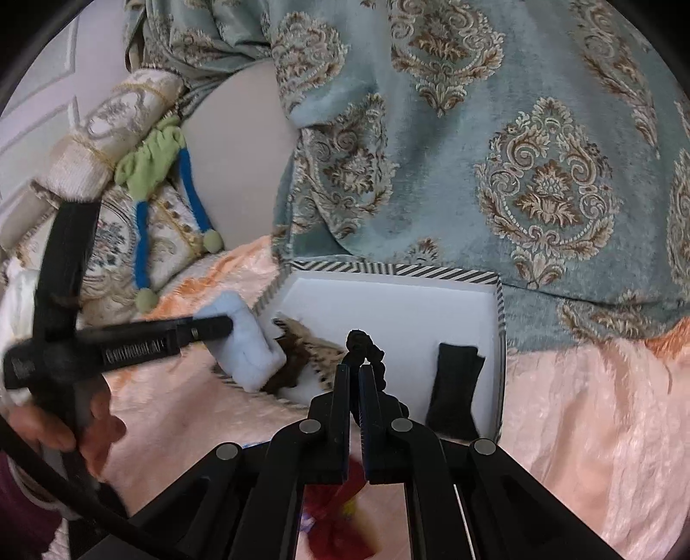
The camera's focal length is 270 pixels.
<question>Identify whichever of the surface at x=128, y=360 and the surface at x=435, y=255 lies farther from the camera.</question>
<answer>The surface at x=435, y=255</answer>
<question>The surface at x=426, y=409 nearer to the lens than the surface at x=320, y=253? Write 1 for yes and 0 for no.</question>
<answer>1</answer>
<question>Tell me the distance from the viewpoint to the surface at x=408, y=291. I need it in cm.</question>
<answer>Approx. 37.4 cm</answer>
